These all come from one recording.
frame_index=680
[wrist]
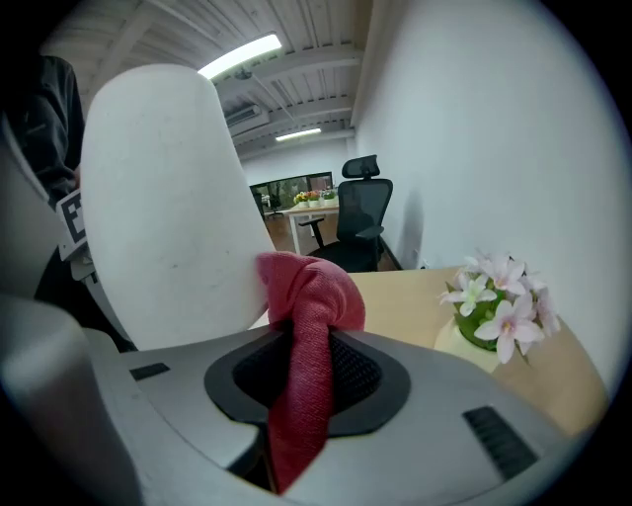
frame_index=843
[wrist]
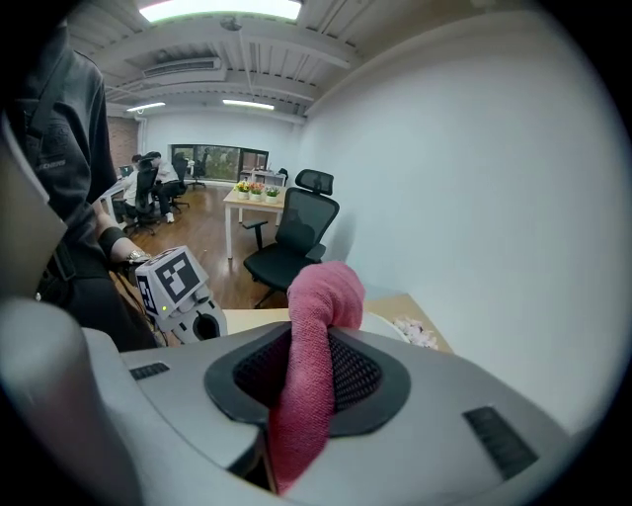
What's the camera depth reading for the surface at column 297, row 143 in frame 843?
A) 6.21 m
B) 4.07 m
B) 4.07 m

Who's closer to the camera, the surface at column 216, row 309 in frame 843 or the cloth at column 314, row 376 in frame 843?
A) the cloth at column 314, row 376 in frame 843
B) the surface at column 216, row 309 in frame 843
A) the cloth at column 314, row 376 in frame 843

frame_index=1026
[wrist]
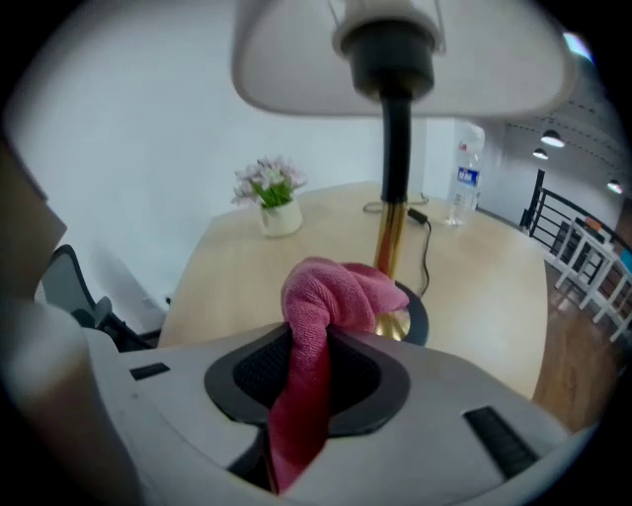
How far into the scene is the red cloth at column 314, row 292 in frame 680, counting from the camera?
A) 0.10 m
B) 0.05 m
A) 0.10 m

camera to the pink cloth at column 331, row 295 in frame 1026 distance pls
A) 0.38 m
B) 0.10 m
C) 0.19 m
B) 0.10 m

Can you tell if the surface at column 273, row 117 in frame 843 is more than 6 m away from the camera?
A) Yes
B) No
B) No

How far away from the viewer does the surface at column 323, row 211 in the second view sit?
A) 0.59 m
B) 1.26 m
B) 1.26 m

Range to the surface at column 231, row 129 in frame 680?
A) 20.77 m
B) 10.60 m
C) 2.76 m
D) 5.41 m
C) 2.76 m

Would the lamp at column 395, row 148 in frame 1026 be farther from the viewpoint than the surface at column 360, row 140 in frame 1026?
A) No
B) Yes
A) No

